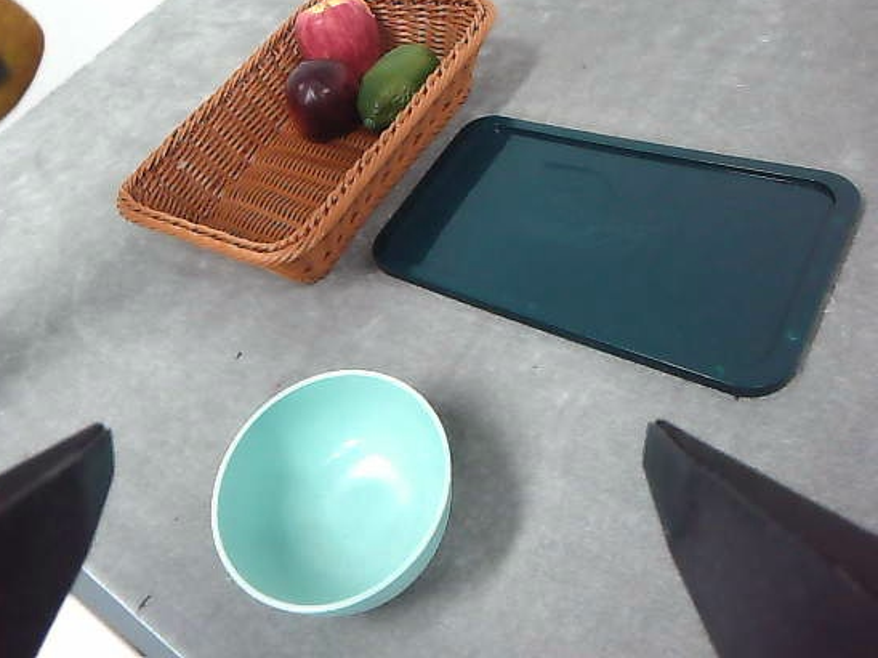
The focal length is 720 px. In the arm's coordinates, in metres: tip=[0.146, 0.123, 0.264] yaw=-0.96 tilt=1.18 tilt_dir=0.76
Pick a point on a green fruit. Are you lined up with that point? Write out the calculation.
Green fruit: at (398, 82)
Spot straight below the gripper: below the picture
Gap right in the picture ≈ -0.046 m
Gap up in the picture ≈ 0.411 m
Picture right, in the arm's axes = (cos(yaw), sin(yaw)) = (cos(-0.96), sin(-0.96)) = (0.574, -0.819)
Picture up, in the arm's axes = (-sin(yaw), cos(yaw)) = (0.819, 0.574)
Move = gap right × picture right + gap up × picture up = -0.046 × (0.574, -0.819) + 0.411 × (0.819, 0.574) = (0.310, 0.274) m
New position = tip + move = (0.146, 0.123) + (0.310, 0.274) = (0.456, 0.397) m
Distance to move = √(0.310² + 0.274²) = 0.414 m
Lined up (within 0.02 m)? 0.414 ≥ 0.02, so no
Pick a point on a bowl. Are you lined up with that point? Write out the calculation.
Bowl: at (330, 490)
Spot straight below the gripper: below the picture
Gap right in the picture ≈ -0.107 m
Gap up in the picture ≈ 0.124 m
Picture right, in the arm's axes = (cos(yaw), sin(yaw)) = (cos(-0.96), sin(-0.96)) = (0.574, -0.819)
Picture up, in the arm's axes = (-sin(yaw), cos(yaw)) = (0.819, 0.574)
Move = gap right × picture right + gap up × picture up = -0.107 × (0.574, -0.819) + 0.124 × (0.819, 0.574) = (0.040, 0.159) m
New position = tip + move = (0.146, 0.123) + (0.040, 0.159) = (0.186, 0.282) m
Distance to move = √(0.040² + 0.159²) = 0.164 m
Lined up (within 0.02 m)? 0.164 ≥ 0.02, so no
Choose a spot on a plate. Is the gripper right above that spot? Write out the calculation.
Plate: at (622, 250)
Spot straight below the gripper: below the picture
Gap right in the picture ≈ 0.075 m
Gap up in the picture ≈ 0.257 m
Picture right, in the arm's axes = (cos(yaw), sin(yaw)) = (cos(-0.96), sin(-0.96)) = (0.574, -0.819)
Picture up, in the arm's axes = (-sin(yaw), cos(yaw)) = (0.819, 0.574)
Move = gap right × picture right + gap up × picture up = 0.075 × (0.574, -0.819) + 0.257 × (0.819, 0.574) = (0.254, 0.086) m
New position = tip + move = (0.146, 0.123) + (0.254, 0.086) = (0.400, 0.209) m
Distance to move = √(0.254² + 0.086²) = 0.268 m
Lined up (within 0.02 m)? 0.268 ≥ 0.02, so no
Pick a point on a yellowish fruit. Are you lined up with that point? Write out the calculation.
Yellowish fruit: at (5, 24)
Spot straight below the gripper: below the picture
Gap right in the picture ≈ -0.164 m
Gap up in the picture ≈ 0.225 m
Picture right, in the arm's axes = (cos(yaw), sin(yaw)) = (cos(-0.96), sin(-0.96)) = (0.574, -0.819)
Picture up, in the arm's axes = (-sin(yaw), cos(yaw)) = (0.819, 0.574)
Move = gap right × picture right + gap up × picture up = -0.164 × (0.574, -0.819) + 0.225 × (0.819, 0.574) = (0.090, 0.263) m
New position = tip + move = (0.146, 0.123) + (0.090, 0.263) = (0.236, 0.386) m
Distance to move = √(0.090² + 0.263²) = 0.278 m
Lined up (within 0.02 m)? 0.278 ≥ 0.02, so no
